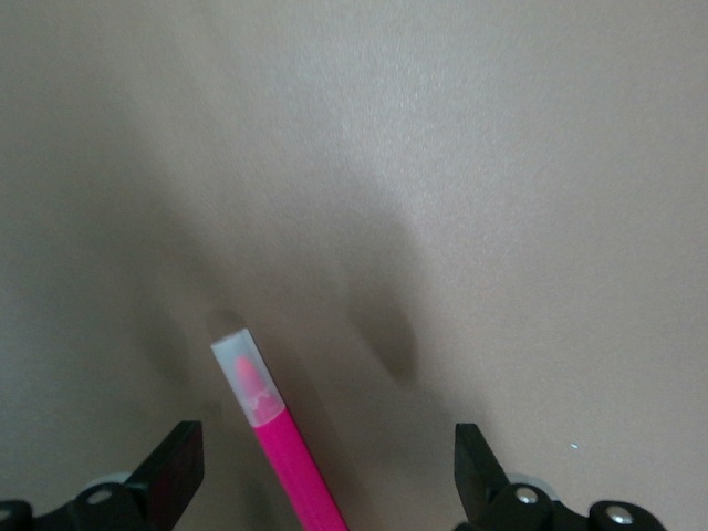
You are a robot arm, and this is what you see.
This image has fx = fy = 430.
point [417, 135] distance to camera - 6 inches.
distance from camera to the marker at [287, 444] - 7 inches.
est. distance the marker at [287, 444] to point [417, 135] - 5 inches.
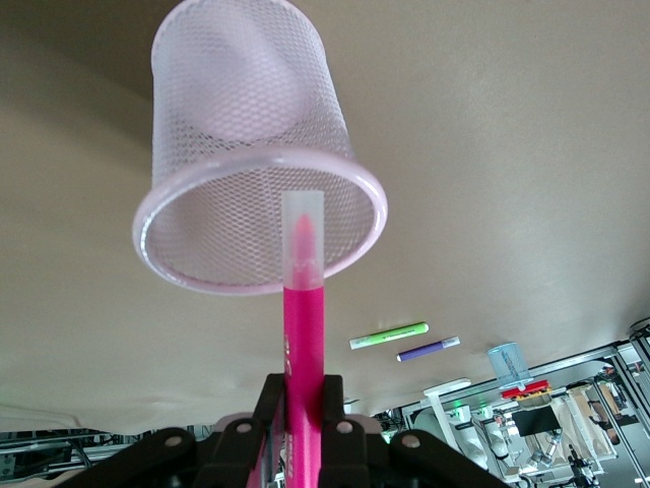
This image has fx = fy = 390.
point [296, 259] distance to camera - 5 inches.
distance from camera to point [486, 353] - 41 inches.
est. distance point [394, 355] to point [454, 164] - 24 inches.
